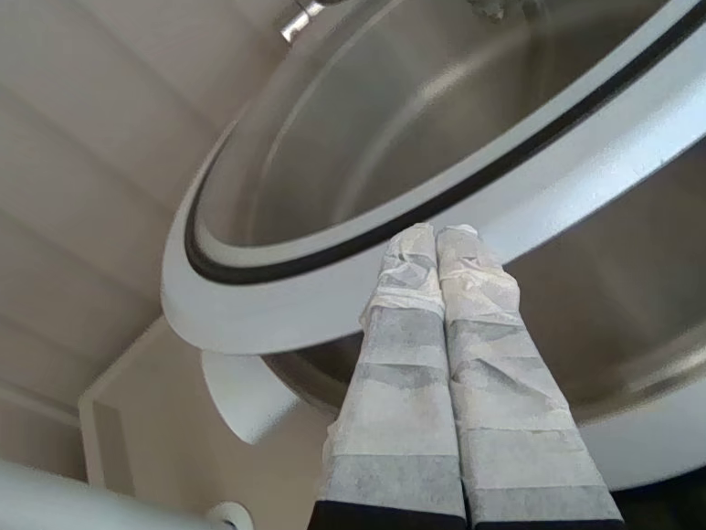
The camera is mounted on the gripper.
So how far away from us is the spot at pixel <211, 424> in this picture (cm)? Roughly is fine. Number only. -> 44
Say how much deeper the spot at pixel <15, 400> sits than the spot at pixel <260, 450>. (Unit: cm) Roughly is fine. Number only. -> 10
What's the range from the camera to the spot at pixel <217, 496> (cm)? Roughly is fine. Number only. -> 41
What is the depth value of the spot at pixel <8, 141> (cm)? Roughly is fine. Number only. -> 42
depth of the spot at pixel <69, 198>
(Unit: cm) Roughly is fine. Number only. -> 46
